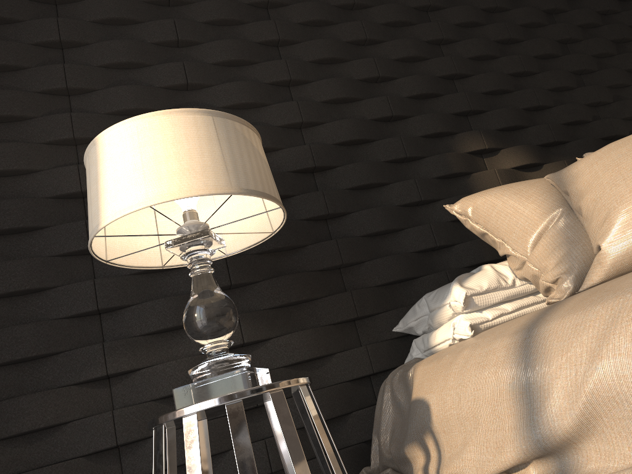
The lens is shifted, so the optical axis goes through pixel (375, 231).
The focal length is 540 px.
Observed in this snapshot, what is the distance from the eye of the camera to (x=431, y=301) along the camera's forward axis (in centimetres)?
174

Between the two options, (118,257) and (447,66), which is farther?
(447,66)

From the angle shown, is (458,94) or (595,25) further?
(595,25)

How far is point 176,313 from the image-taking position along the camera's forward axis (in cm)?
171

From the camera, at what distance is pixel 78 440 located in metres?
1.51

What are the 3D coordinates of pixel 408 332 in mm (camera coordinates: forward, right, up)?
(1892, 113, -353)

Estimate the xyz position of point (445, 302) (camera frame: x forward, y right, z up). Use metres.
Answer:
(1.63, 0.21, -0.21)

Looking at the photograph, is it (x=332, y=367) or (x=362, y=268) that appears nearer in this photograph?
(x=332, y=367)

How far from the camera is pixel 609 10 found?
3.13 meters

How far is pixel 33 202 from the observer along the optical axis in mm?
1695

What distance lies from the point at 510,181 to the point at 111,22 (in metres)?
1.72

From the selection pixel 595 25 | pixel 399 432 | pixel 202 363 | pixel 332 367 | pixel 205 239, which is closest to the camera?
pixel 202 363

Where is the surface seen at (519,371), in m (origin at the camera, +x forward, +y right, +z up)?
(1.06, 0.28, -0.27)

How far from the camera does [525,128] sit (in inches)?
101

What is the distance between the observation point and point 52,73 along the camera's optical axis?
1869 millimetres

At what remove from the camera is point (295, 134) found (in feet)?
7.04

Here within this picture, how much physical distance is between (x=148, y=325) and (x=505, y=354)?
3.65 feet

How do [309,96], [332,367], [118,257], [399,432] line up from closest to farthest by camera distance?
[118,257] < [399,432] < [332,367] < [309,96]

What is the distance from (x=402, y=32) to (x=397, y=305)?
1.32 m

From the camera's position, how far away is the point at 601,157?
54.4 inches

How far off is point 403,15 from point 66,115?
4.92ft

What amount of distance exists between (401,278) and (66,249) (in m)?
1.11

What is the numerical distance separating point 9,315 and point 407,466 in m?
1.23
